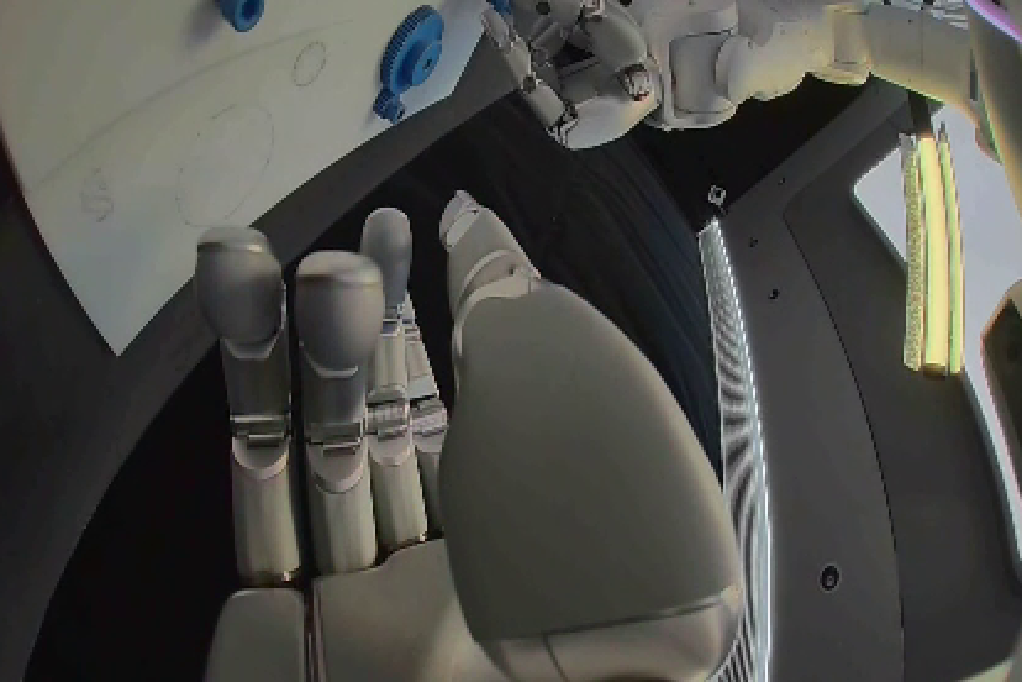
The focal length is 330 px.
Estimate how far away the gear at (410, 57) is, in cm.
21.4
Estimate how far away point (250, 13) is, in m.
0.072
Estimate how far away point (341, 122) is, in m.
0.212
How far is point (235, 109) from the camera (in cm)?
11.9
